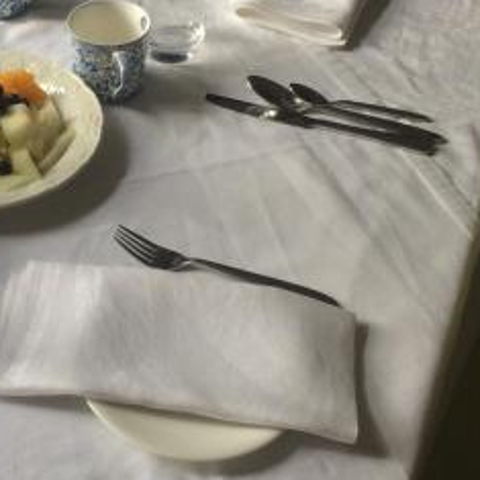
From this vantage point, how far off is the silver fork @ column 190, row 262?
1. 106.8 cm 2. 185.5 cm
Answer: 1.
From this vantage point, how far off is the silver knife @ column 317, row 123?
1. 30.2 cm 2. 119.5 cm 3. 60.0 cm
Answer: 2.
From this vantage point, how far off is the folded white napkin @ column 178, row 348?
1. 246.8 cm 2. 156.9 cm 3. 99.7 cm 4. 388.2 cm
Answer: 3.
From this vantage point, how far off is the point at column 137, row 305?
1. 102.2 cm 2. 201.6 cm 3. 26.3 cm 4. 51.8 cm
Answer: 1.
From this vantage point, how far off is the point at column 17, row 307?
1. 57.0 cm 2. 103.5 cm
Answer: 2.
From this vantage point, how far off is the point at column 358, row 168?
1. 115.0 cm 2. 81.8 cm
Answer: 1.
